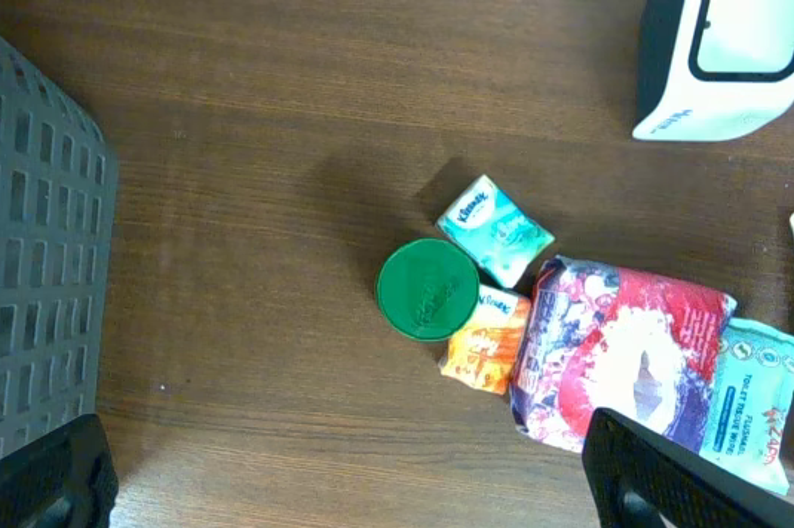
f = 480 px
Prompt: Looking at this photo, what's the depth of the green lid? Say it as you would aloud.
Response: thirty-one centimetres

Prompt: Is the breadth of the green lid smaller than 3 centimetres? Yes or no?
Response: no

